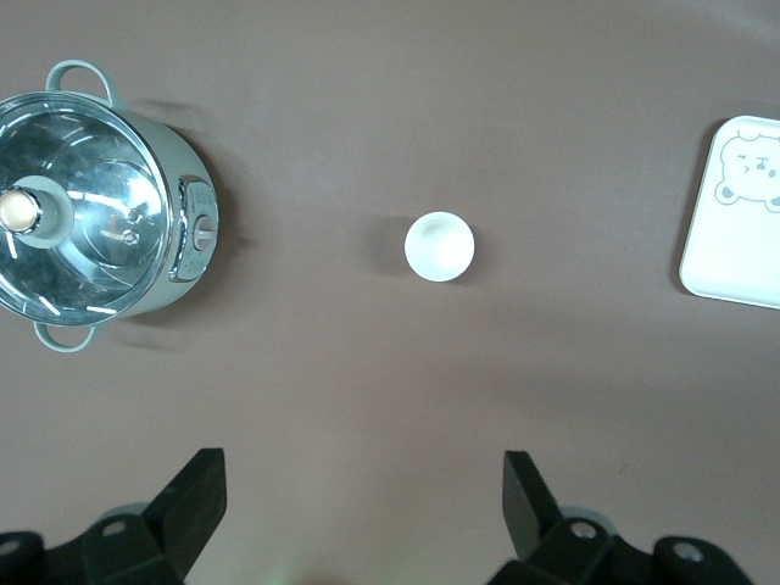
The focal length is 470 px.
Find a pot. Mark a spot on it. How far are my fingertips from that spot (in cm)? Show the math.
Where the fingertips would meet: at (364, 476), depth: about 16.4 cm
Pot: at (110, 219), depth: about 53.9 cm
Forward = object depth - fingertip depth = 53.9 - 16.4 = 37.5 cm
Right of the fingertips: about -31.6 cm
Down from the fingertips: about -15.2 cm
Distance = sqrt(forward^2 + right^2 + down^2) = sqrt(37.5^2 + (-31.6)^2 + (-15.2)^2) = 51.3 cm
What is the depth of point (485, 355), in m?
0.625
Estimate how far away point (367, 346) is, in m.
0.631
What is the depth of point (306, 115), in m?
0.594
